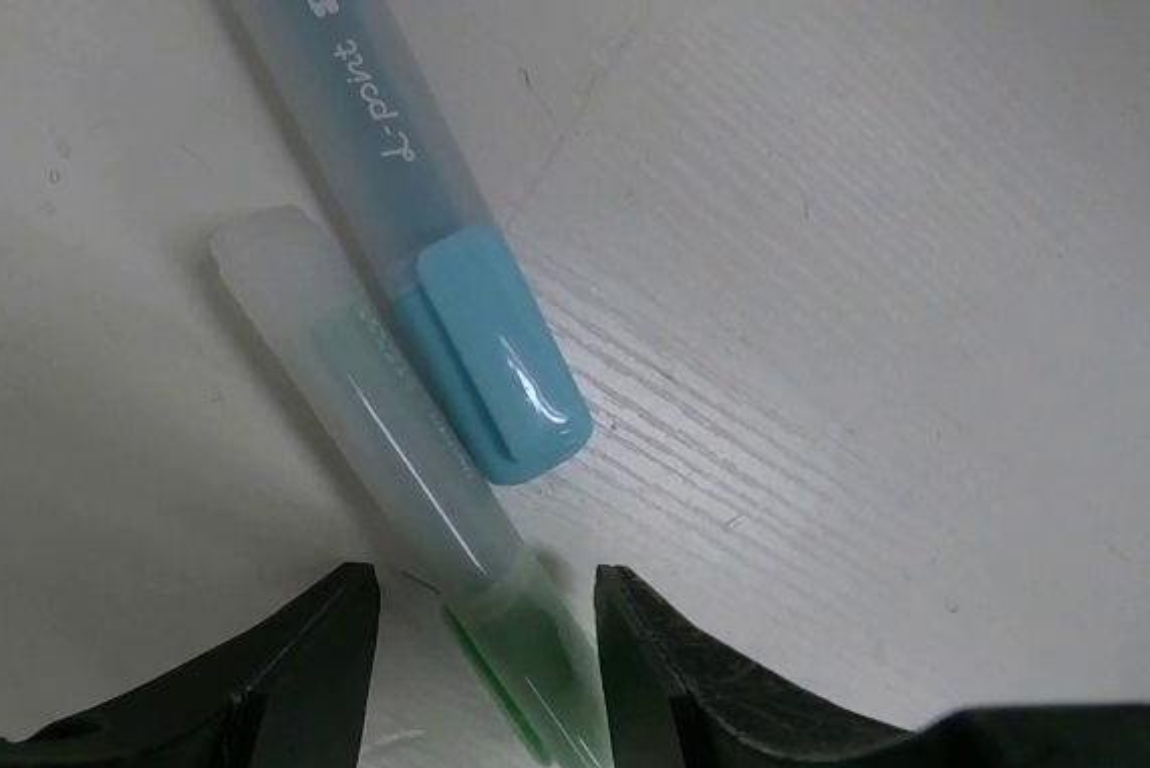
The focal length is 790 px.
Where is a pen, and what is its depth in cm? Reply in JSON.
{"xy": [482, 351], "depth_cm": 13.6}
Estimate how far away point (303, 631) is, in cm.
10.6
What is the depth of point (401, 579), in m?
0.154
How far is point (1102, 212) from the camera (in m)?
0.185
